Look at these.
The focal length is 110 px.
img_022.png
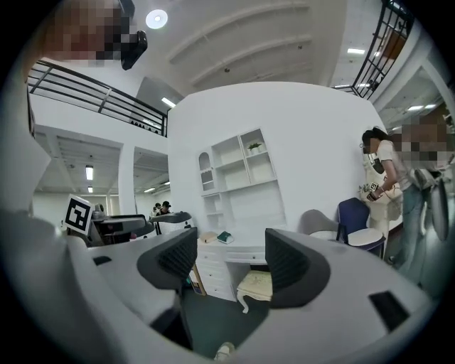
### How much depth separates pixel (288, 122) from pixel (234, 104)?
0.38 m.

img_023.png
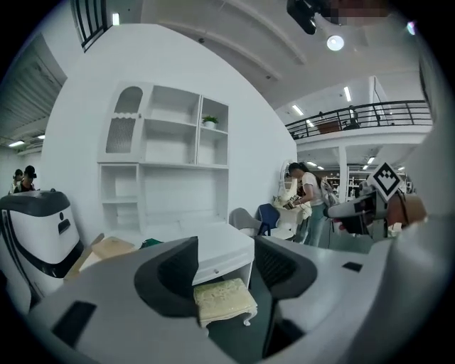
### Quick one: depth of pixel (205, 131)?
0.86 m.

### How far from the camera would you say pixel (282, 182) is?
1.71 m.

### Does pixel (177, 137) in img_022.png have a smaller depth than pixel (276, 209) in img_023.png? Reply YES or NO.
NO.

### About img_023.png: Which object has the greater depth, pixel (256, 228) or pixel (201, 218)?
Pixel (256, 228).

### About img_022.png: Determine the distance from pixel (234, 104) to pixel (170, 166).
1.82 m.

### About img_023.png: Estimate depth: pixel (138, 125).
0.55 m.

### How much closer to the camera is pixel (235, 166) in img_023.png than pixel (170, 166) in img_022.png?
0.98 m.

